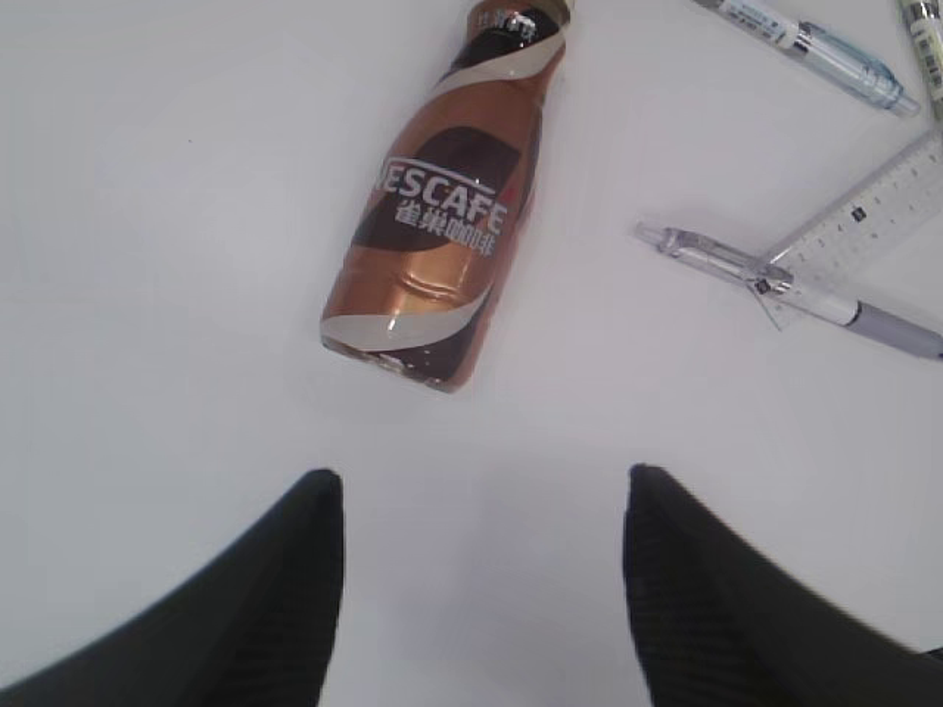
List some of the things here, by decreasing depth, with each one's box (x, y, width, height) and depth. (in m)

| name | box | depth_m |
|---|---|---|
| pen | [694, 0, 227, 116] | 0.304 |
| clear plastic ruler | [762, 130, 181, 198] | 0.299 |
| pen | [637, 224, 306, 135] | 0.295 |
| brown coffee bottle | [321, 0, 254, 392] | 0.238 |

